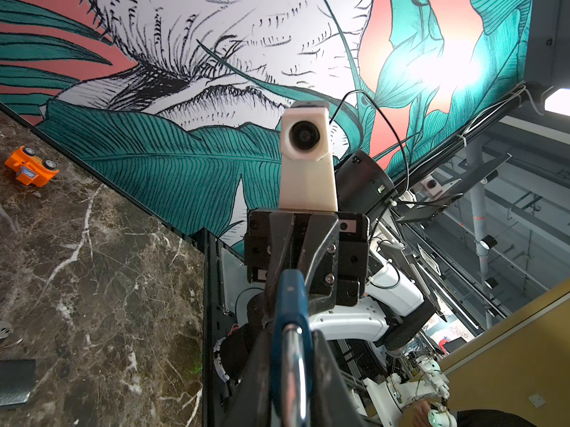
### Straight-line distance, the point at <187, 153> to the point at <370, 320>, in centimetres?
46.5 cm

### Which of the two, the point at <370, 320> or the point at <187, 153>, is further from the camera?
the point at <187, 153>

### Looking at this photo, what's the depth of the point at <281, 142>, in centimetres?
17.7 cm

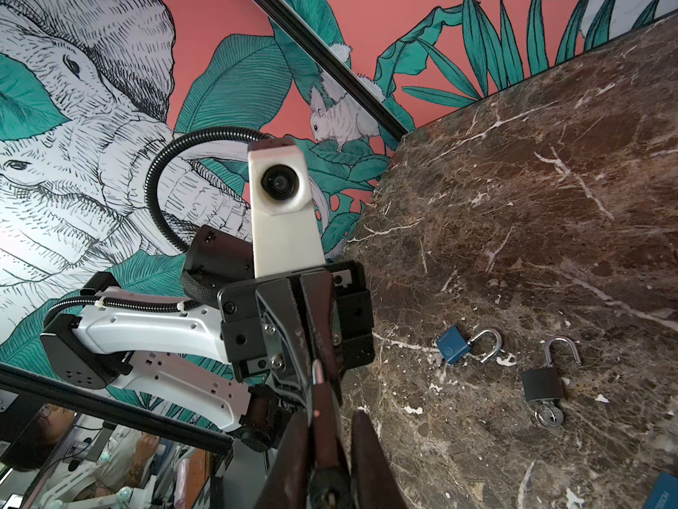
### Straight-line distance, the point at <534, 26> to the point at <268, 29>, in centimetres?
59.7 cm

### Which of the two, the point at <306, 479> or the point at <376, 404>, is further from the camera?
the point at <376, 404>

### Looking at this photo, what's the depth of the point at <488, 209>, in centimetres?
46.4 cm

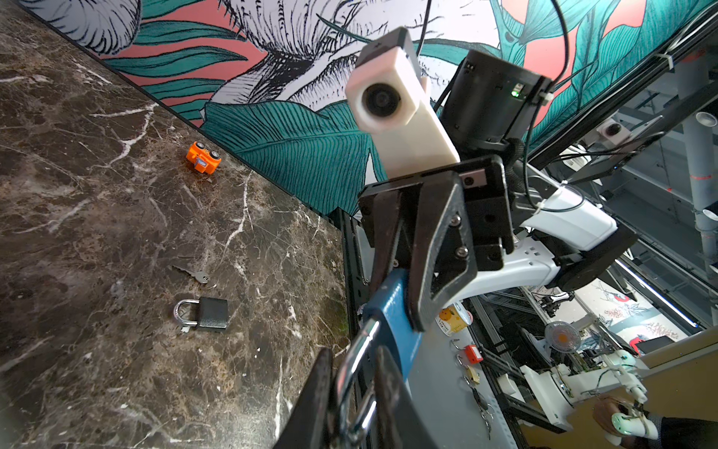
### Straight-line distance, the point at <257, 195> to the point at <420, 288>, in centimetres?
40.6 cm

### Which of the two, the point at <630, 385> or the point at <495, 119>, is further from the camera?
the point at <630, 385>

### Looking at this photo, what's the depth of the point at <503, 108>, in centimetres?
19.2 cm

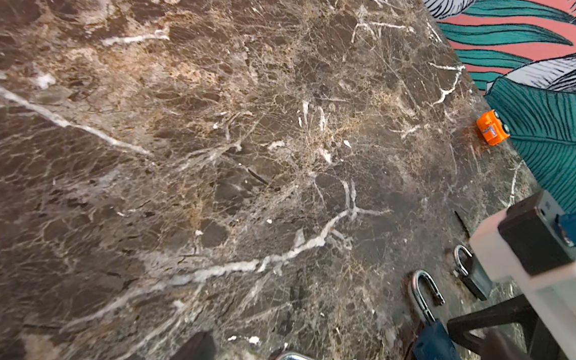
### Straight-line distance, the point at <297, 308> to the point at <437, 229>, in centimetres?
17.7 cm

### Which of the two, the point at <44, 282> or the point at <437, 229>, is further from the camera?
the point at <437, 229>

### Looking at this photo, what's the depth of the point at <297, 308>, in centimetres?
22.4 cm

